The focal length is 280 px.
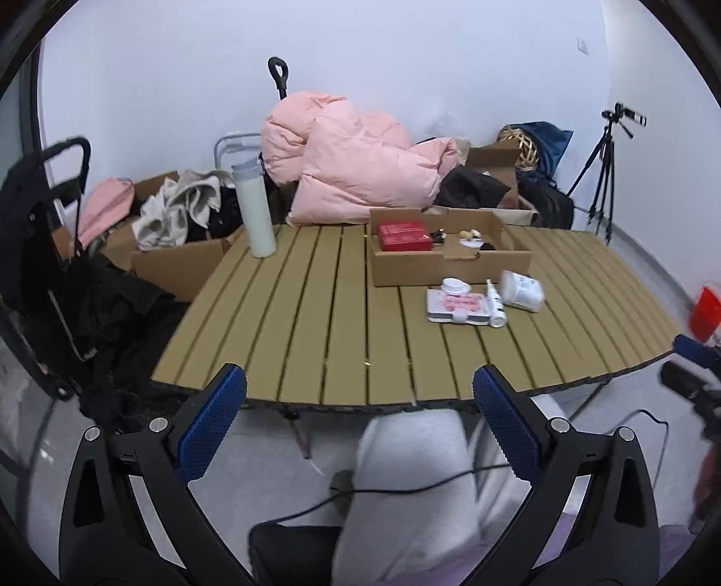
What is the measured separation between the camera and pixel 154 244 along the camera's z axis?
0.664 m

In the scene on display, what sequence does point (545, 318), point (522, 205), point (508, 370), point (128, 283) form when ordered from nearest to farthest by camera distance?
point (508, 370) → point (545, 318) → point (128, 283) → point (522, 205)

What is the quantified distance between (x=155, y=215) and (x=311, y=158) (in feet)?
1.610

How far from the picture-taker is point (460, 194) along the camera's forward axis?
727 mm

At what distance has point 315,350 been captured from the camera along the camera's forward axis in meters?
0.387

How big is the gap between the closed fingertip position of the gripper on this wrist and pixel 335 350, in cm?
26.3

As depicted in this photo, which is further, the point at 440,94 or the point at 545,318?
the point at 440,94

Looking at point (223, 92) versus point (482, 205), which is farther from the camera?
point (223, 92)

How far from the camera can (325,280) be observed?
519mm

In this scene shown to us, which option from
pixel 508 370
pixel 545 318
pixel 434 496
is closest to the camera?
pixel 434 496

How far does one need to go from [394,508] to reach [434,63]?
131.3cm

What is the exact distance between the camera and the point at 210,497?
54.3 centimetres

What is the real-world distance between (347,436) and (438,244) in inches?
23.11

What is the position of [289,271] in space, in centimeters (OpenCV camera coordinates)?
(-13.8, -3.1, 54.8)

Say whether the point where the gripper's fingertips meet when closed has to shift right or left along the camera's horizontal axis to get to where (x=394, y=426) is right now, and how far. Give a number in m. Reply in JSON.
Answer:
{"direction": "right", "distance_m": 0.044}

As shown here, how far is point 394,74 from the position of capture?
86.2 cm

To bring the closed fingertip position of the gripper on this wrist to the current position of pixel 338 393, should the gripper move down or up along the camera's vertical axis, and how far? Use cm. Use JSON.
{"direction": "down", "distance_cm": 9.9}

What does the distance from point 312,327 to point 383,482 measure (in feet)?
0.827

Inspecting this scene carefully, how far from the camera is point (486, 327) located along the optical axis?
40.5cm

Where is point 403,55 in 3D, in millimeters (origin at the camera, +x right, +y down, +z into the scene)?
(184, -928, 810)

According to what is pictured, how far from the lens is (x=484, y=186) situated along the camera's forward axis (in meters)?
0.677

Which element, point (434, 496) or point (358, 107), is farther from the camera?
point (358, 107)

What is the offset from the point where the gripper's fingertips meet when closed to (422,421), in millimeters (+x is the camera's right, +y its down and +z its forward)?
(76, 123, 163)

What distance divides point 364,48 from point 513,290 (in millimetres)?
1052

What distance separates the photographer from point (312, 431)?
2.438ft

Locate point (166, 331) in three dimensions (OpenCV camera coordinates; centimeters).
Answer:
(-53.5, 12.3, 63.6)

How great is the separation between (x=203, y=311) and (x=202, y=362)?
12.5 cm
